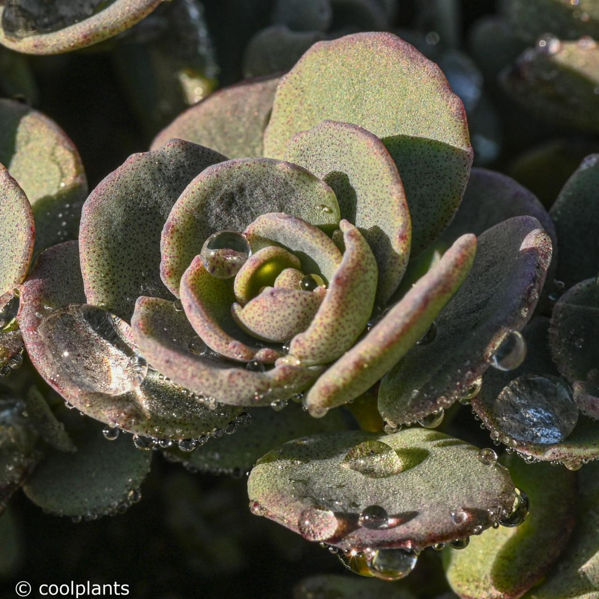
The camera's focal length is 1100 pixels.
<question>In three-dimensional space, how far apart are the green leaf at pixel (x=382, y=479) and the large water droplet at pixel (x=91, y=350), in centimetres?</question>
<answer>2.3 centimetres</answer>
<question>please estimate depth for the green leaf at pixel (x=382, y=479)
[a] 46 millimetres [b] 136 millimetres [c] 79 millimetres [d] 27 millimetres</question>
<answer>[c] 79 millimetres</answer>
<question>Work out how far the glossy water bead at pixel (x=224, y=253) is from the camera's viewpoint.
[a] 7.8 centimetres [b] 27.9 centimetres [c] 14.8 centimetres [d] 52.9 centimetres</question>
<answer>[a] 7.8 centimetres</answer>
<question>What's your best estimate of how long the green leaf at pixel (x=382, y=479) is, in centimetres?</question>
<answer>1.9 centimetres</answer>
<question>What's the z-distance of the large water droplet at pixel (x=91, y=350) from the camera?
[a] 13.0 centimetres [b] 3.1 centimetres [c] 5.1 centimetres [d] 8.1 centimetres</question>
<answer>[d] 8.1 centimetres</answer>
